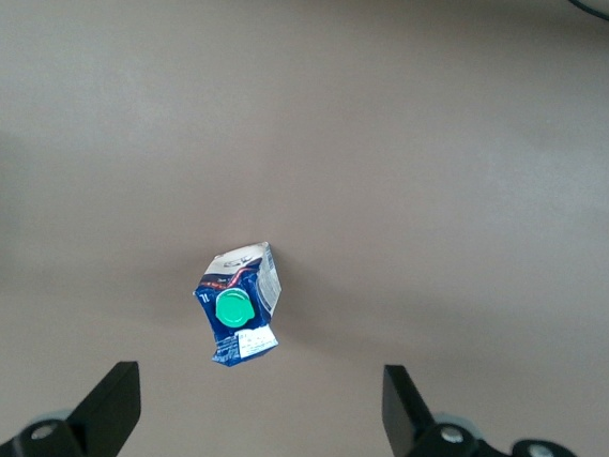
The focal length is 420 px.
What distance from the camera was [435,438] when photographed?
10.5 centimetres

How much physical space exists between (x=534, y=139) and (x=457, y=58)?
0.489ft

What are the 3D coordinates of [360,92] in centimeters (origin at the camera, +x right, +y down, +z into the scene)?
(7.2, -17.7, 53.9)

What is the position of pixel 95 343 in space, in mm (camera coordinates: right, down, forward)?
(-288, 158, 561)

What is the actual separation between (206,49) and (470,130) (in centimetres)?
36.1

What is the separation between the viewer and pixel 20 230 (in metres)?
0.542

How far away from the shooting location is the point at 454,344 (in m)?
0.577

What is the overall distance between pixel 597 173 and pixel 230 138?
1.616 feet

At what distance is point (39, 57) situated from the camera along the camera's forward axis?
521 millimetres

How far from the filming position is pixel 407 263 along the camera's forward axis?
56.4 cm

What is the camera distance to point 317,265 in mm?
560

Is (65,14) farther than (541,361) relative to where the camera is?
No

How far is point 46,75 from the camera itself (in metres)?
0.524

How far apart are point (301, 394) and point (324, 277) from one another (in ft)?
0.552

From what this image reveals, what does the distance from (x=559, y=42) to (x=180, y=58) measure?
49.3 centimetres

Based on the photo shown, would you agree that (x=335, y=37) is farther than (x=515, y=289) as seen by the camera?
No

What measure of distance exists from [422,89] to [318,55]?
14.2 cm

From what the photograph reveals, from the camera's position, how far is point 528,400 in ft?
1.931

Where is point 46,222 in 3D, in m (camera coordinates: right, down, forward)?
(-0.346, -0.009, 0.542)

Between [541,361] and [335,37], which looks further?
[541,361]

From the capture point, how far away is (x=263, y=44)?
0.529 m
